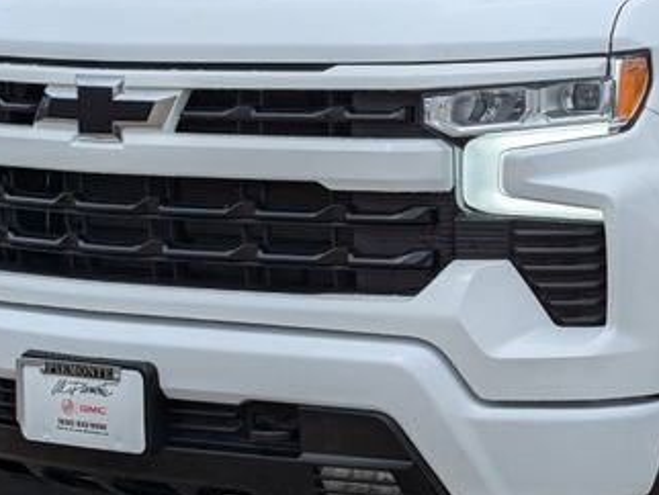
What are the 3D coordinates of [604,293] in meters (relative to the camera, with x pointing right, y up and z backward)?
(0.47, -0.08, -3.49)

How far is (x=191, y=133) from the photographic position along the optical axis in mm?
3634

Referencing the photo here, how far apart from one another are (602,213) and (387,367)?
0.45 meters

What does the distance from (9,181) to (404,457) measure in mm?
979

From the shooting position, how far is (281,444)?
3.62 m

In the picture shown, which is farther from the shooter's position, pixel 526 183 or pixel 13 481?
pixel 13 481

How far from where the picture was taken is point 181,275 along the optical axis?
3.70m

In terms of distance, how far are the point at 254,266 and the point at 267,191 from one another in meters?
0.14

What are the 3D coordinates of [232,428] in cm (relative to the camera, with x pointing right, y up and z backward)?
(-17, -32, -365)

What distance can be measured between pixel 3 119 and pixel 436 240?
3.12 feet

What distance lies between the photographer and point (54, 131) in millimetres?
3786

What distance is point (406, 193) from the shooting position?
348 centimetres

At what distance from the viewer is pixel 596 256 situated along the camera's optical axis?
347 centimetres

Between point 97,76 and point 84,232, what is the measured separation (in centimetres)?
29

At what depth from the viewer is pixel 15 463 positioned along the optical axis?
3.99 metres

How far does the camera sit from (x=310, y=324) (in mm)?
3532

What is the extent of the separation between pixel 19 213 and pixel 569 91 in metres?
1.10

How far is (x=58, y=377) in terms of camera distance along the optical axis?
12.3 feet

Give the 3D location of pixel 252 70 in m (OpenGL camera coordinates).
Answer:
(-0.13, 0.31, -3.58)
